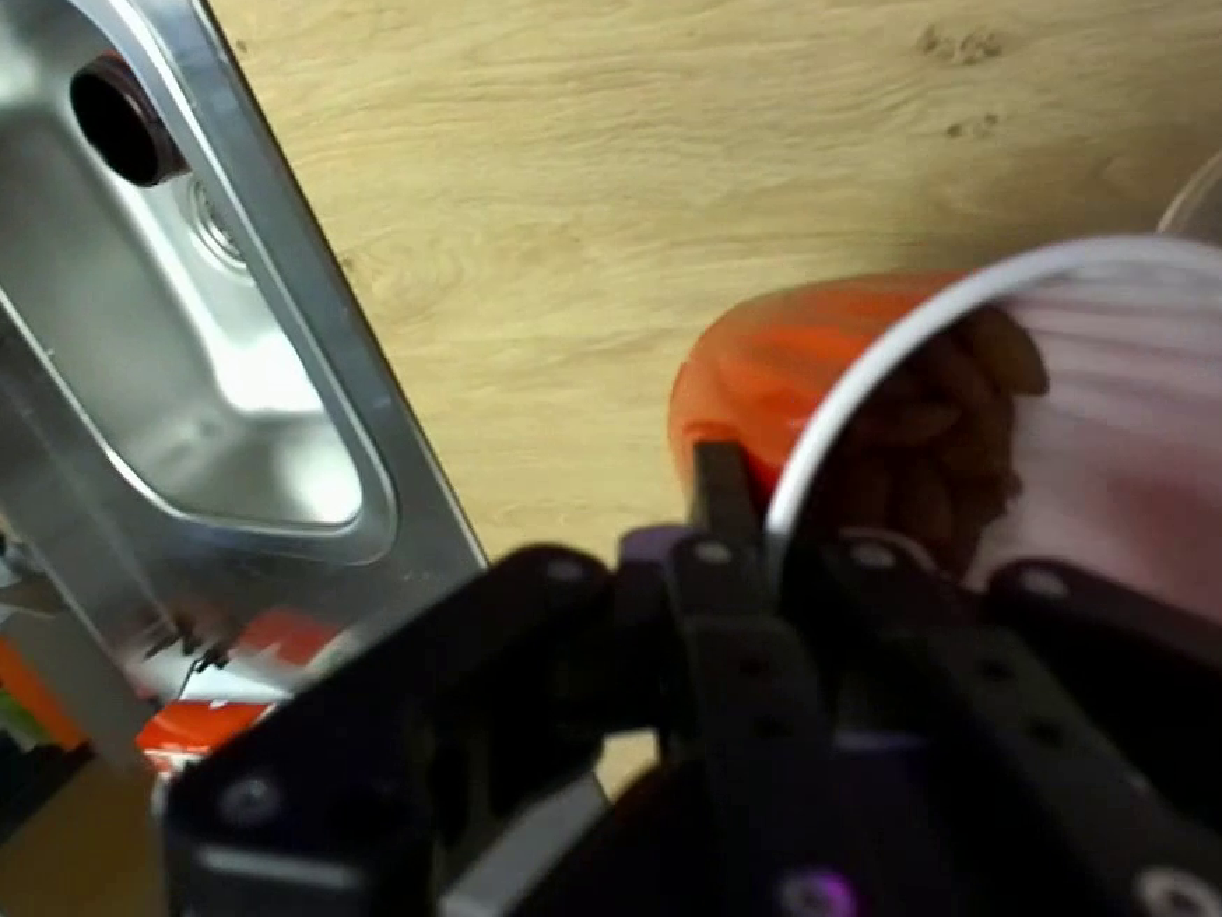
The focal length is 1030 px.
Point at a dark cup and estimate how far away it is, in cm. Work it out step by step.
Position in the image: (123, 125)
Endpoints: (86, 67), (157, 185)
Size in pixels = sqrt((157 - 86)^2 + (185 - 67)^2) = 138 px
True size ≈ 9.4 cm
Depth = focal length * true size / size in pixels = 1030 * 9.4 / 138 = 70.2 cm
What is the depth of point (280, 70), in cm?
49.8
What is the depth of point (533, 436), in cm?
56.0
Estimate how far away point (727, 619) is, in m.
0.11
